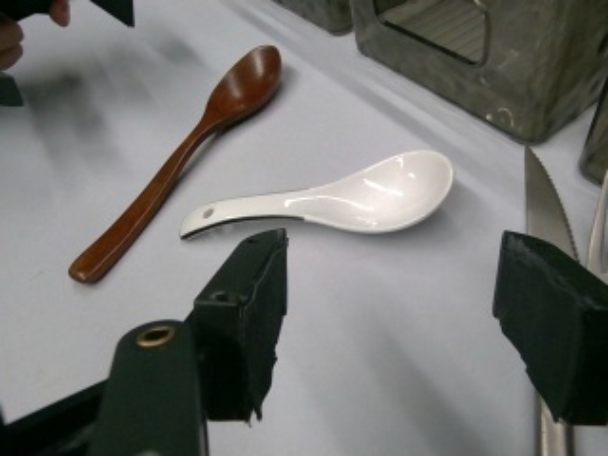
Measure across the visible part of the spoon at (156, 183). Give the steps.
Physical span ≈ 17.5 cm
Endpoints: (71, 274), (278, 54)
Apparent span = √((278 − 71)² + (274 − 54)²) = 302 px
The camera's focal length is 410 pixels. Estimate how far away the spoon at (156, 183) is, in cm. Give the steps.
Depth = focal length × physical span / apparent span = 410 × 17.5 / 302 = 23.8 cm
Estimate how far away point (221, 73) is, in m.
0.301
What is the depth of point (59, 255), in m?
0.215
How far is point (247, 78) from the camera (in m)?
0.258
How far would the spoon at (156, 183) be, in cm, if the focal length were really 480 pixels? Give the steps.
Depth = focal length × physical span / apparent span = 480 × 17.5 / 302 = 27.8 cm
